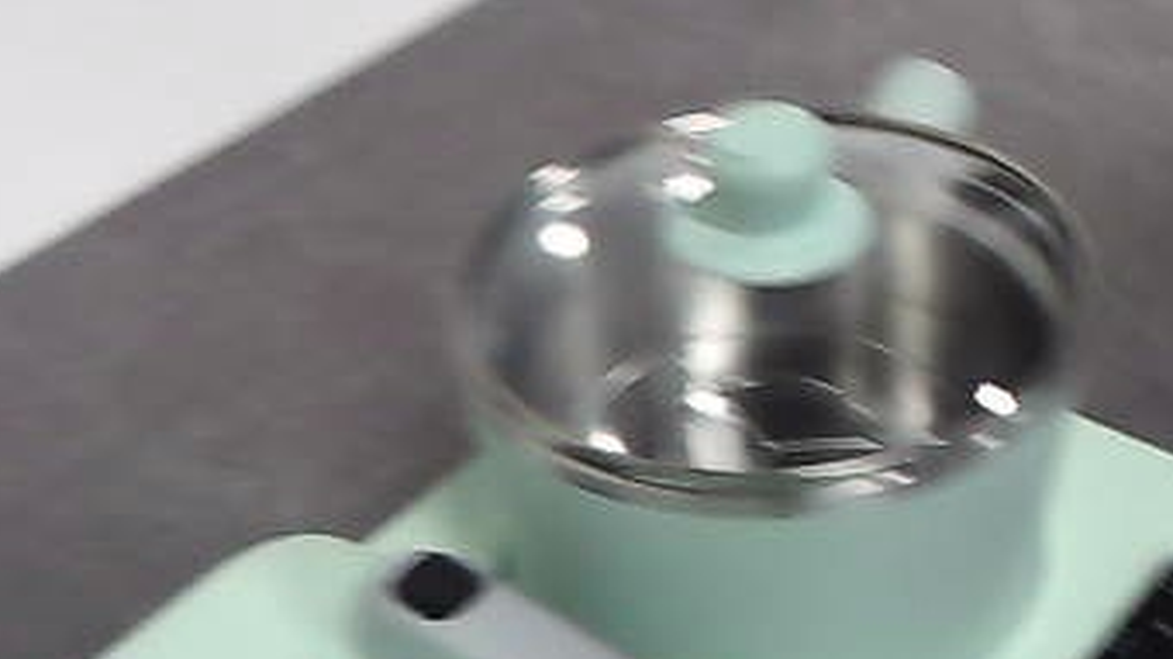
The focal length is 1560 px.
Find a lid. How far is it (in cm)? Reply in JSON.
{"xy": [843, 350], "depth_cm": 43.3}
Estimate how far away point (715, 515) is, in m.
0.346
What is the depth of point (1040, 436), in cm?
36.7
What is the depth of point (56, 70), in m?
0.688
